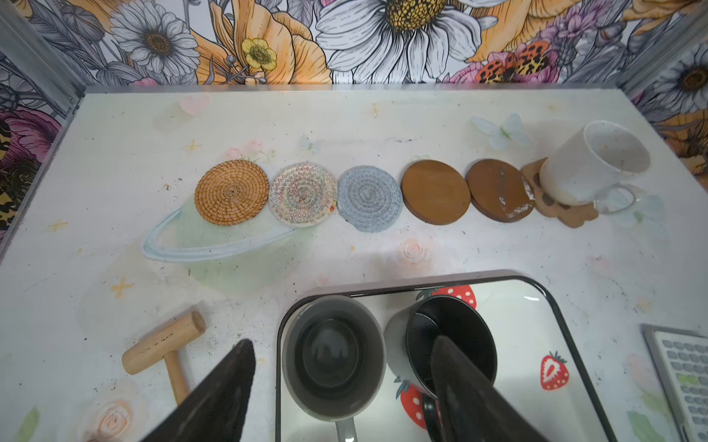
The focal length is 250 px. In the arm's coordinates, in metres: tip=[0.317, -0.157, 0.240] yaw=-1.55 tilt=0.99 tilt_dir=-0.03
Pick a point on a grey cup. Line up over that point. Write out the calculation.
Grey cup: at (333, 355)
Where the gripper would land: (329, 362)
Error right in the picture ≈ 0.004 m
Error up in the picture ≈ 0.006 m
Picture right, in the arm's axes = (cos(yaw), sin(yaw)) = (cos(-1.55), sin(-1.55)) = (0.021, -1.000)
Picture up, in the arm's axes = (-sin(yaw), cos(yaw)) = (1.000, 0.021)
Move = error right · picture right + error up · picture up = 0.004 · (0.021, -1.000) + 0.006 · (1.000, 0.021) = (0.006, -0.004) m
Target = tip + move = (0.317, -0.157) + (0.006, -0.004) = (0.323, -0.161) m
Distance to move = √(0.006² + (-0.004)²) = 0.007 m
Lined up before moving (within 0.02 m)? 0.007 < 0.02, so yes
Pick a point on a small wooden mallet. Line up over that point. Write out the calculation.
Small wooden mallet: at (164, 344)
Where the gripper would land: (329, 362)
Error right in the picture ≈ -0.176 m
Error up in the picture ≈ 0.017 m
Picture right, in the arm's axes = (cos(yaw), sin(yaw)) = (cos(-1.55), sin(-1.55)) = (0.021, -1.000)
Picture up, in the arm's axes = (-sin(yaw), cos(yaw)) = (1.000, 0.021)
Move = error right · picture right + error up · picture up = -0.176 · (0.021, -1.000) + 0.017 · (1.000, 0.021) = (0.013, 0.176) m
Target = tip + move = (0.317, -0.157) + (0.013, 0.176) = (0.330, 0.019) m
Distance to move = √(0.013² + 0.176²) = 0.176 m
Lined up before moving (within 0.02 m)? 0.176 ≥ 0.02, so no
